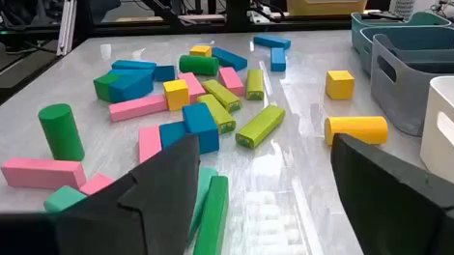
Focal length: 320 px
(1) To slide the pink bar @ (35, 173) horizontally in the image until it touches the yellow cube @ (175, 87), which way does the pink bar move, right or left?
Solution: right
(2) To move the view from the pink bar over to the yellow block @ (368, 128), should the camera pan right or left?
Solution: right
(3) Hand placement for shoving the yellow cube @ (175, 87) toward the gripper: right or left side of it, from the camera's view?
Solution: left
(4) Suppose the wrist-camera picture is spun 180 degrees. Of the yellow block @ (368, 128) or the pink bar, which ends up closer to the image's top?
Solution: the pink bar
